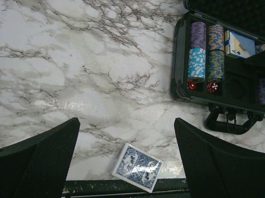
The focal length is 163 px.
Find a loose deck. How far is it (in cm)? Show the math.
Pixel: (137, 167)
Opposite edges: (130, 183), (145, 153)
Size in the image = sqrt((145 - 130)^2 + (183 - 153)^2) = 34 px
Actual size: about 6.3 cm
Distance = focal length * actual size / size in the image = 163 * 6.3 / 34 = 30.2 cm
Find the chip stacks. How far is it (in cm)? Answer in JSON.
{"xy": [198, 49], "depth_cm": 34.8}
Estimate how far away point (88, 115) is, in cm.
31.9
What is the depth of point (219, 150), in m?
0.074
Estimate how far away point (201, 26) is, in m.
0.361
